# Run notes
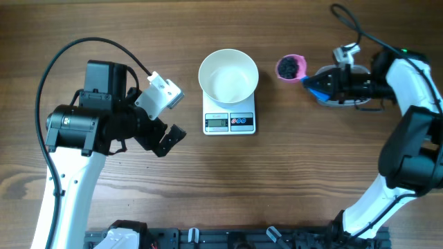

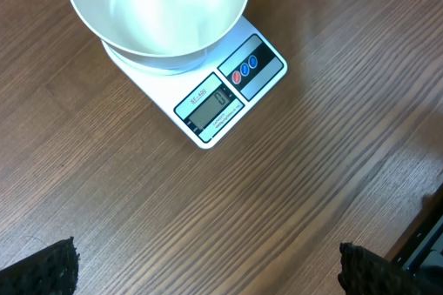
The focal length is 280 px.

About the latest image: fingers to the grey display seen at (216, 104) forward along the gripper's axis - 25.3 centimetres
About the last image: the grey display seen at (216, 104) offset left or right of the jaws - right: 0.1 centimetres
